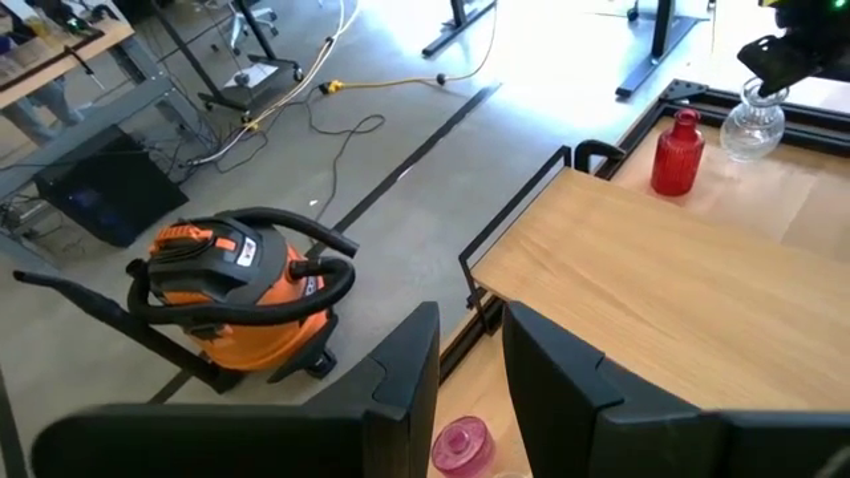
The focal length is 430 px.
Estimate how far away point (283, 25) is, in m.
3.792
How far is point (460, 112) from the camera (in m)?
2.356
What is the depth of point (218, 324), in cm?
127.3
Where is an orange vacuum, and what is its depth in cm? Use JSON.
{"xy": [249, 296], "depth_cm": 129.0}
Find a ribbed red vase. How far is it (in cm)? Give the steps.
Location: (678, 153)
Endpoints: (658, 147), (700, 158)
Apparent size = √((700 - 658)² + (158 - 147)²) = 43 px
Actual size ≈ 5.8 cm
Depth = focal length × actual size / apparent size = 430 × 5.8 / 43 = 58.0 cm
